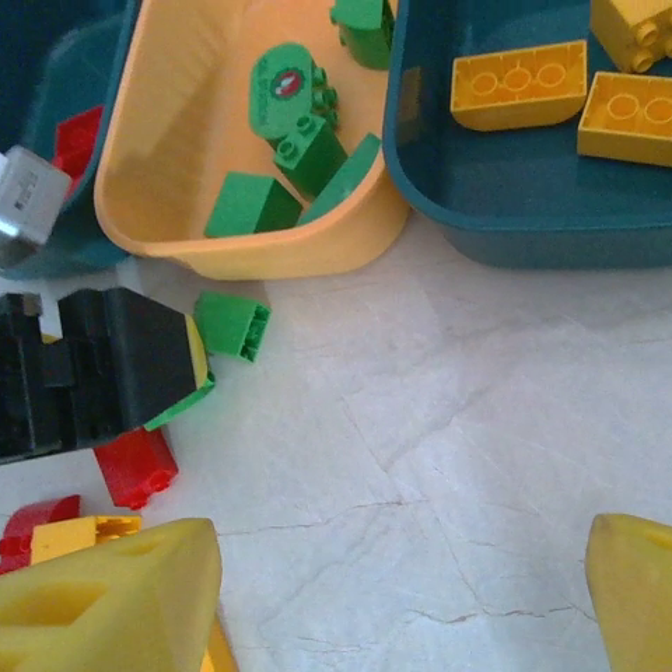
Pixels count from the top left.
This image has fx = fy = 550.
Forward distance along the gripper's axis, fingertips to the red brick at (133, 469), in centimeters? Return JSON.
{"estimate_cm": 15.5}

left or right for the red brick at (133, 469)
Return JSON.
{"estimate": "left"}

